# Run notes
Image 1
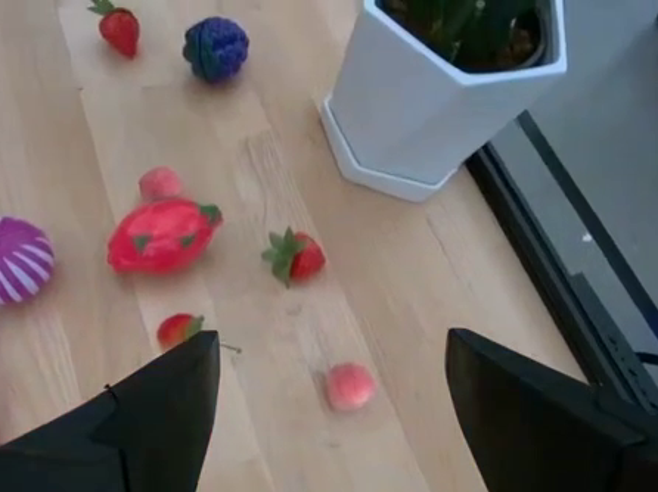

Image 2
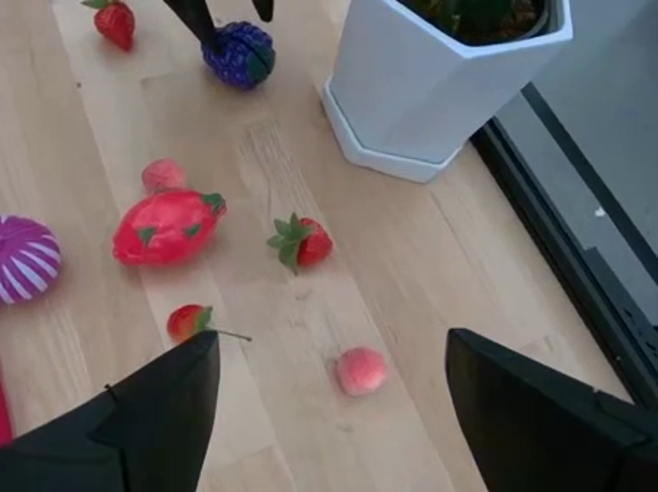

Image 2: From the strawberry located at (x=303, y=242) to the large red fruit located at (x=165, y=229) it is 4 inches.
